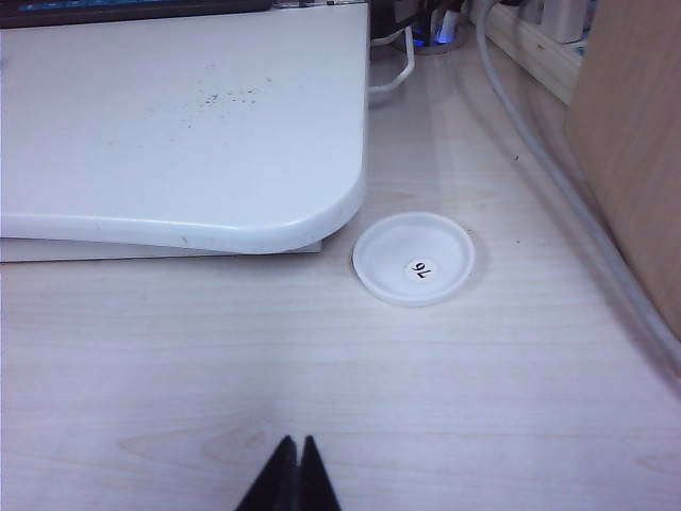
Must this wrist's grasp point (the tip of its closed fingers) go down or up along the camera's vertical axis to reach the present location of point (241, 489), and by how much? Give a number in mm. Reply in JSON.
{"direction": "down", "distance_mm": 60}

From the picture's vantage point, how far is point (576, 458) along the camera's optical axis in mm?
201

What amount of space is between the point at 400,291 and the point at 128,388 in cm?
14.7

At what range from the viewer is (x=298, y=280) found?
0.278 meters

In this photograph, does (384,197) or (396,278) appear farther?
(384,197)

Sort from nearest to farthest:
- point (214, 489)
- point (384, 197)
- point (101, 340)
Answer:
point (214, 489) < point (101, 340) < point (384, 197)

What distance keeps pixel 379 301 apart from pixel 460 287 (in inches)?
1.78

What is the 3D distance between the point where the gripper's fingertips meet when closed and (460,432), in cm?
13.6

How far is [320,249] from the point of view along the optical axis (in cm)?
29.3

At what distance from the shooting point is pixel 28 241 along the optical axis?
0.919 feet

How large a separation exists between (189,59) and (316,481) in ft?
1.165

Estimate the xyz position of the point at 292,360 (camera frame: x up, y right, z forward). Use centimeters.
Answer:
(-5.3, -2.7, 24.2)

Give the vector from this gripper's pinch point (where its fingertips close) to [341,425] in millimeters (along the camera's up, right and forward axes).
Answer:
(-40, 6, 122)

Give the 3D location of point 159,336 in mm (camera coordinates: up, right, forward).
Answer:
(-44, -99, 257)

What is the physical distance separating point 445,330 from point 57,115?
28.3 cm

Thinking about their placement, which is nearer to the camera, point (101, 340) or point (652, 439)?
point (652, 439)

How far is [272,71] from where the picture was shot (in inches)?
13.35

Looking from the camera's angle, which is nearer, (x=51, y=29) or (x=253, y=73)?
(x=253, y=73)

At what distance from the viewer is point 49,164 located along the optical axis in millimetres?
281

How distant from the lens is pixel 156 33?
0.403 metres

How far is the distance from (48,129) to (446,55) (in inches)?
13.13

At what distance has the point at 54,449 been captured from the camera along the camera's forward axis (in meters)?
0.219

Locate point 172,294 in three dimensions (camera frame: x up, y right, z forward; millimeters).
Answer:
(-23, -99, 277)

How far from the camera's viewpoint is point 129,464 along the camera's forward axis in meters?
0.212

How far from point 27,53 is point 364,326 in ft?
1.207

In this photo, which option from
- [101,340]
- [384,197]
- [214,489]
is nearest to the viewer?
[214,489]

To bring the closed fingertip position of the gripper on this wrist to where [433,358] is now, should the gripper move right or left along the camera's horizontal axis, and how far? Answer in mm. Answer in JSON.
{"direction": "right", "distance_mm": 52}
